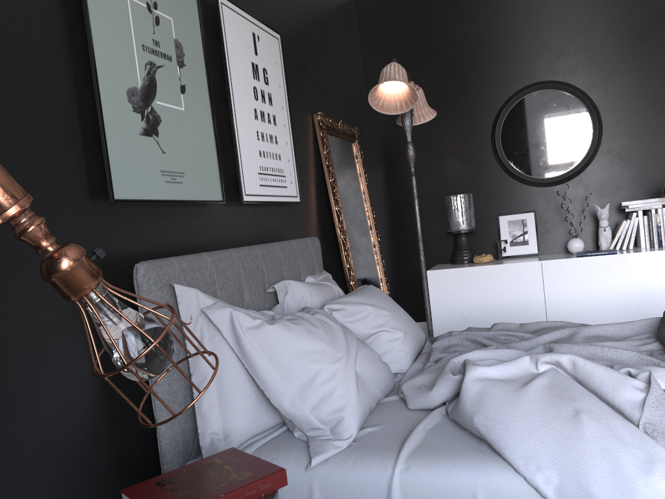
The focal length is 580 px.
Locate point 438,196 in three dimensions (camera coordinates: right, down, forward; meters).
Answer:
(1.01, -0.61, 5.48)

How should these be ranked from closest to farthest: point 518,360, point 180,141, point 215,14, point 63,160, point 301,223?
point 63,160
point 518,360
point 180,141
point 215,14
point 301,223

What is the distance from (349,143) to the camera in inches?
191

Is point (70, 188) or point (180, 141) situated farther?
point (180, 141)

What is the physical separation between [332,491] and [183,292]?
873 millimetres

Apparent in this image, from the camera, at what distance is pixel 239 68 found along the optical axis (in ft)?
10.1

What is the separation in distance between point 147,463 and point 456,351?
4.67ft

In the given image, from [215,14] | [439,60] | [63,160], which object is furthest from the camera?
[439,60]

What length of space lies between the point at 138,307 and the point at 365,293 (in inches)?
48.1

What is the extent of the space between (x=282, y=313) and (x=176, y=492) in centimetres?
132

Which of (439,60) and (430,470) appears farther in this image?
(439,60)

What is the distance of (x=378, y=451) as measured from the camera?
6.27 feet

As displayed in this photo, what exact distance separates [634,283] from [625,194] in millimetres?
950

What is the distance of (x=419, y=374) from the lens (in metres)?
2.42

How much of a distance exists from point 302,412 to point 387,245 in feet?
12.4

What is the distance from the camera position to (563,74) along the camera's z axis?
503 cm

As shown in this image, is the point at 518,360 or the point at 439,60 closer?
the point at 518,360

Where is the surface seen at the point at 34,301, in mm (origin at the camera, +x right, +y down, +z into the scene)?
(-911, 122, 1758)

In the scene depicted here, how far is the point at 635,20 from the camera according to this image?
481 cm

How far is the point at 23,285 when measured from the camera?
173 cm

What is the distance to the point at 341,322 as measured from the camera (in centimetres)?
279

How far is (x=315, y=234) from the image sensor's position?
4.02m

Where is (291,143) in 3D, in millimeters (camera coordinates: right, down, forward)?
(-260, -739, 3636)
